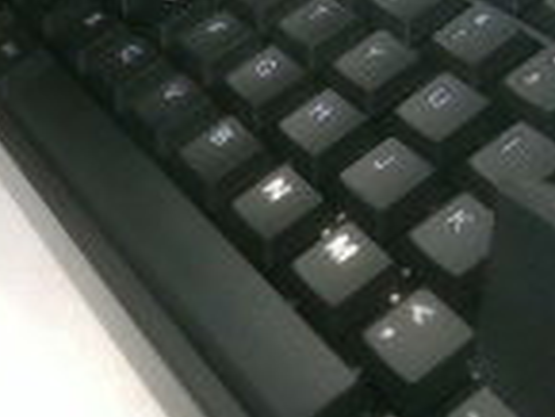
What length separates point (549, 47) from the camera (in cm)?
17.5

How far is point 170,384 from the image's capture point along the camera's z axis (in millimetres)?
167

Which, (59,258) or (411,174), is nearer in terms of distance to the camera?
(411,174)

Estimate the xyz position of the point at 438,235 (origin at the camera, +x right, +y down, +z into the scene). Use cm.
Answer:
(2.8, 0.5, 15.5)

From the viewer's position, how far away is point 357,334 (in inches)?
5.88

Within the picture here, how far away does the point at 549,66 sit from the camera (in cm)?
17.3

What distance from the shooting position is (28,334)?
6.99 inches

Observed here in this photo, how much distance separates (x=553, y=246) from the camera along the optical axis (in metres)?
0.088

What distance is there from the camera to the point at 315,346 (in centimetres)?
14.7

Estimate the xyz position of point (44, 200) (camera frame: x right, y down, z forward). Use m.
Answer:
(-0.053, -0.002, 0.182)

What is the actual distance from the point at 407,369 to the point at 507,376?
0.047m

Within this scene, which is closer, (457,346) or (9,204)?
(457,346)

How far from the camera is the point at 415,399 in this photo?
141 millimetres

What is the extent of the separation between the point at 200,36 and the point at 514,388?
12.4cm

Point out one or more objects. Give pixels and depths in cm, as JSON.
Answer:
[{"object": "keyboard", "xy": [407, 97], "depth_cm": 17.9}]

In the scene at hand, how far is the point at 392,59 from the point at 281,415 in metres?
0.080

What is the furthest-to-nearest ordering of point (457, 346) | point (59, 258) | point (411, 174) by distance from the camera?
1. point (59, 258)
2. point (411, 174)
3. point (457, 346)

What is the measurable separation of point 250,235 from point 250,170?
1.6cm
